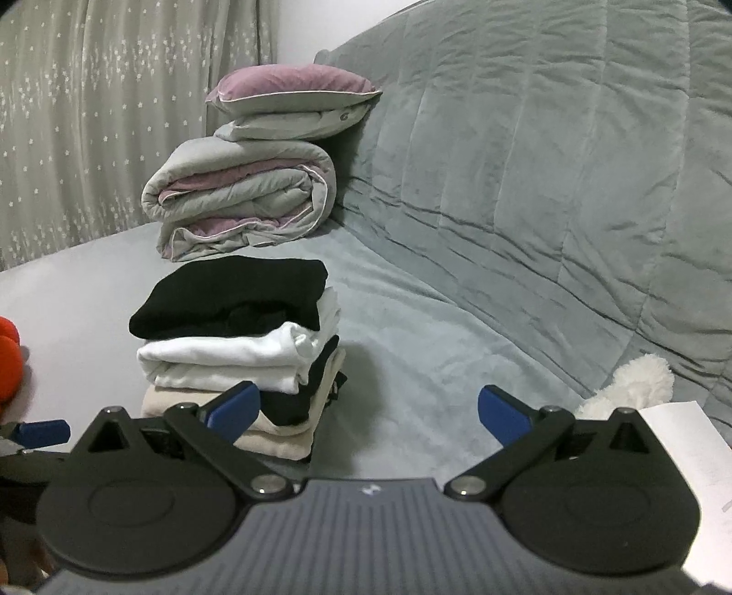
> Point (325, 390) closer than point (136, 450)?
No.
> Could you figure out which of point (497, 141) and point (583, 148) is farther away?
Point (497, 141).
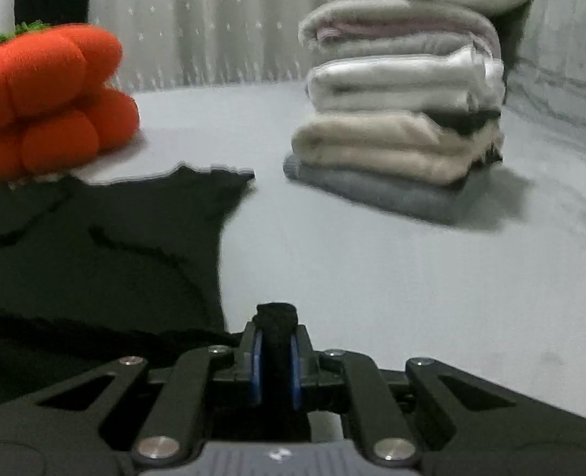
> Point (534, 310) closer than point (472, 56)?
Yes.
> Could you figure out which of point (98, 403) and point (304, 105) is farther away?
Point (304, 105).
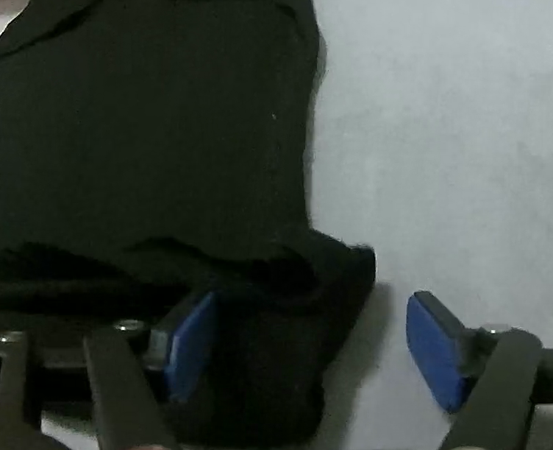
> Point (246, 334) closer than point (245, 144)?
Yes.
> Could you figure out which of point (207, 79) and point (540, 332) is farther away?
Point (207, 79).
